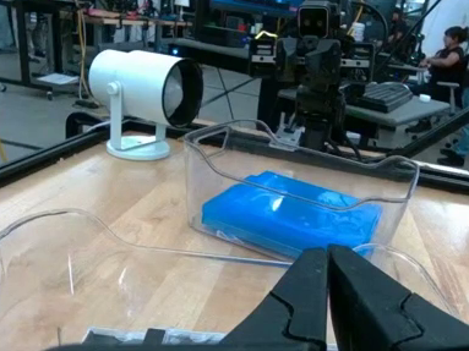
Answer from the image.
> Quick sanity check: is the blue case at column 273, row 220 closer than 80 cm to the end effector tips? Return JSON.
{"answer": true}
